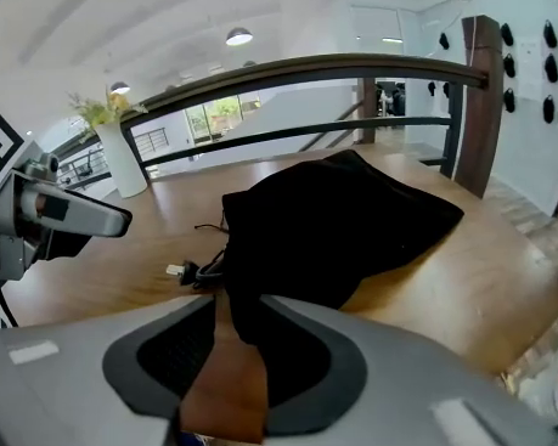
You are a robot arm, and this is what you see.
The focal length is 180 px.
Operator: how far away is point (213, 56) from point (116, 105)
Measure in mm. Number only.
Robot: 5684
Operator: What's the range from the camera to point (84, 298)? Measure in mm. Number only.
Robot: 174
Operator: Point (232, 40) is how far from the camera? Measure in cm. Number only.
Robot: 275
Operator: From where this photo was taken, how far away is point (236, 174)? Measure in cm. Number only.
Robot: 52
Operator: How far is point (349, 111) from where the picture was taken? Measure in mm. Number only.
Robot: 1912
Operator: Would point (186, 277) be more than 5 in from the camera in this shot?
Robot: yep
